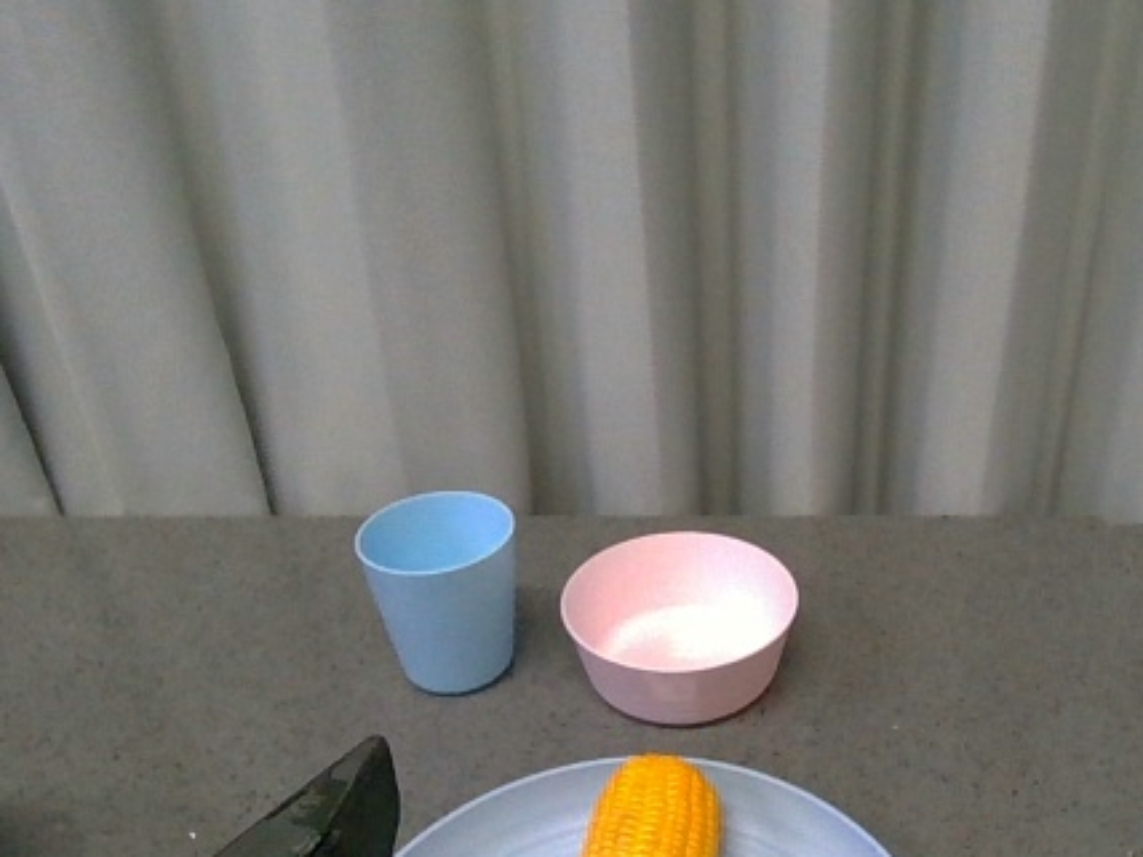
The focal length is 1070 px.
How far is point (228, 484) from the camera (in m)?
0.708
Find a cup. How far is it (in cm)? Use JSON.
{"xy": [444, 586], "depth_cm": 50.0}
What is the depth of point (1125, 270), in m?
0.653
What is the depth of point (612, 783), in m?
0.429
